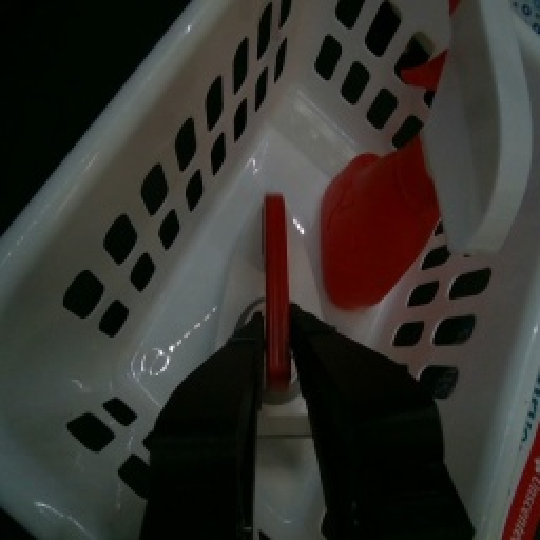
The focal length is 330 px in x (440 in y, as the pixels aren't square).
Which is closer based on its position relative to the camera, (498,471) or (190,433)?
(190,433)

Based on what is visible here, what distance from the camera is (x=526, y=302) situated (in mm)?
153

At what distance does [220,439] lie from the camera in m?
0.070

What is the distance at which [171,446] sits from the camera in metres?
0.070

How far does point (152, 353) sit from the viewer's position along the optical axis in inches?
8.35

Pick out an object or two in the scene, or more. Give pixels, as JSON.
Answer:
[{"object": "thin red strip", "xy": [271, 254]}]

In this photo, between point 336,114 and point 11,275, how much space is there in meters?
0.229

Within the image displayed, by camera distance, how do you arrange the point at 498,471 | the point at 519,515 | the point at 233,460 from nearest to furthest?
1. the point at 233,460
2. the point at 498,471
3. the point at 519,515

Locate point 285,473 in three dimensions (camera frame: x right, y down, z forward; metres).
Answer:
(0.010, 0.100, 0.218)

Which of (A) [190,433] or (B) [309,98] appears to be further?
(B) [309,98]

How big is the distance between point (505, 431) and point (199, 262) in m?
0.181

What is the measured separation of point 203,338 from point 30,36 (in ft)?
0.680

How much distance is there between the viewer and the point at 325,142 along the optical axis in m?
0.264

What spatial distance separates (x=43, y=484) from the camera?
0.341ft

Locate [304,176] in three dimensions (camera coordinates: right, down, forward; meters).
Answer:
(0.026, -0.056, 0.255)

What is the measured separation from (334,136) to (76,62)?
197 mm

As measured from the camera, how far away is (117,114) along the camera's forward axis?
0.416ft

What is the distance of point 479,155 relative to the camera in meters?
0.133
